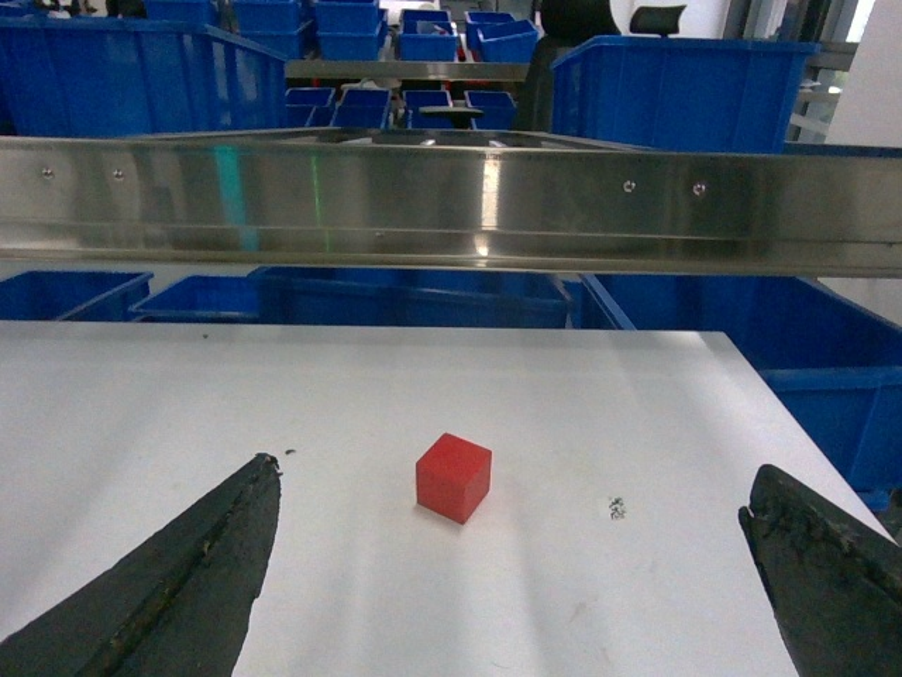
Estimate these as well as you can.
### What two moves in the plane at right angles to the fingers would put the TCP in line with the magnetic block? Answer in m. Roughly is fine. Return JSON. Count left and up as positive.
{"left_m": 0.02, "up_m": -0.16}

### how much further does the gripper need to advance to be level with the magnetic block
Answer in m. Roughly is fine. Return JSON.
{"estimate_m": 0.17}

